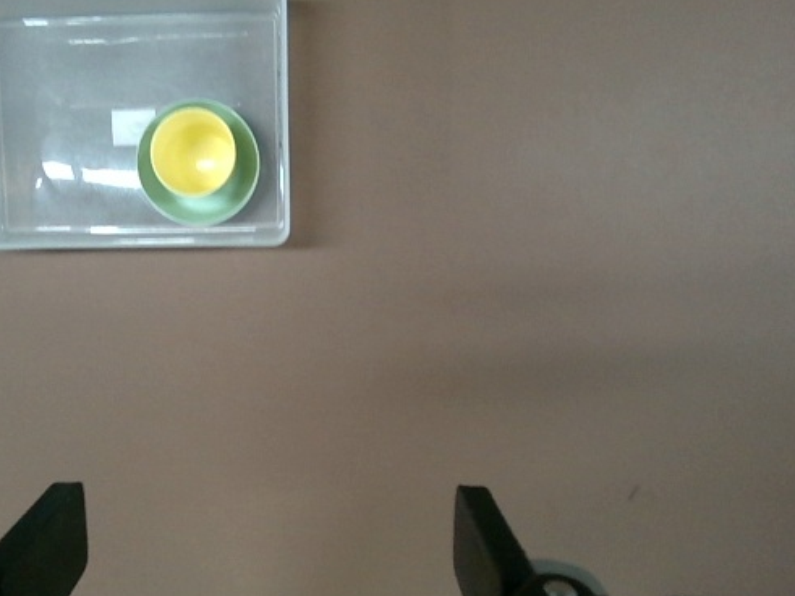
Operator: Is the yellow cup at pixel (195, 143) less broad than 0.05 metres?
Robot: no
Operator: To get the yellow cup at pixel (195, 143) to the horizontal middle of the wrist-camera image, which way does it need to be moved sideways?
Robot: right
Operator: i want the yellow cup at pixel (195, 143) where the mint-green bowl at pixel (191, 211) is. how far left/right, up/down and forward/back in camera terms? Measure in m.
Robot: 0.007 metres to the left; 0.061 metres down; 0.019 metres forward
